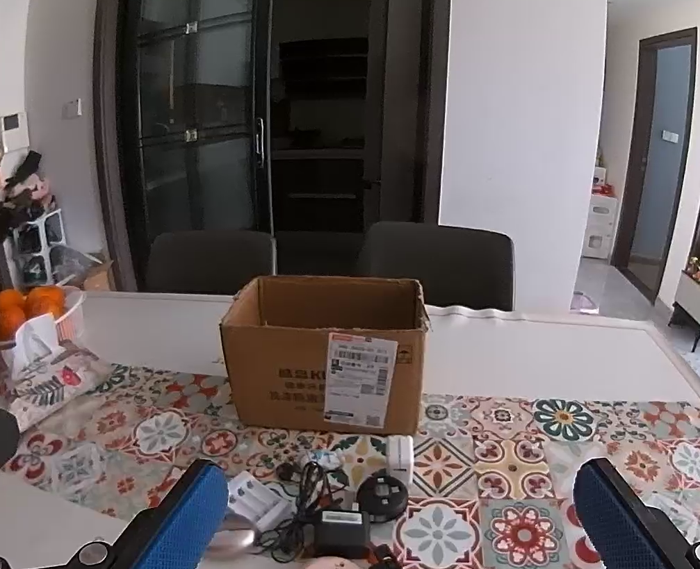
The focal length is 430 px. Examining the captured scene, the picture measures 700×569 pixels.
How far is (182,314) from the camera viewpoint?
2.821 ft

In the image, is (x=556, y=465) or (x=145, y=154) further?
(x=145, y=154)

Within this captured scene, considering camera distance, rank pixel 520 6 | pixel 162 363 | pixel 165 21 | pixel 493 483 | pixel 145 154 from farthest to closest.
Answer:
pixel 145 154, pixel 165 21, pixel 520 6, pixel 162 363, pixel 493 483

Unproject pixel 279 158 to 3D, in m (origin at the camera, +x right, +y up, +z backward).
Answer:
(-0.616, 1.084, -3.529)

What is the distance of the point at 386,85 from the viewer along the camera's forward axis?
167.5 centimetres

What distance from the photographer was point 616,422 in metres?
0.50

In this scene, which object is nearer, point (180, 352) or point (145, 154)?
point (180, 352)

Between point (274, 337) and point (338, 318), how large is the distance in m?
0.15

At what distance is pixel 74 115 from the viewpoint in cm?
168.5

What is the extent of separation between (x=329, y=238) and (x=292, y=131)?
1010mm

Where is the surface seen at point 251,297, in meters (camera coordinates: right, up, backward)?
(-0.138, -0.015, -0.592)

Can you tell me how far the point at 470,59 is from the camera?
1.38 meters

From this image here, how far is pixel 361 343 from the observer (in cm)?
45.9

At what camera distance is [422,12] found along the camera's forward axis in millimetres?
1501

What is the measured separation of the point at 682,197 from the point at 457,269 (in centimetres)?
237.3

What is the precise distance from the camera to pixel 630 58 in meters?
2.78

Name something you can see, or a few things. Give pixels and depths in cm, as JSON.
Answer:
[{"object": "open cardboard box", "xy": [324, 369], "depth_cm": 47.8}, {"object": "small devices", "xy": [324, 529], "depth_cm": 35.0}]

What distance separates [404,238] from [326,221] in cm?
272.6
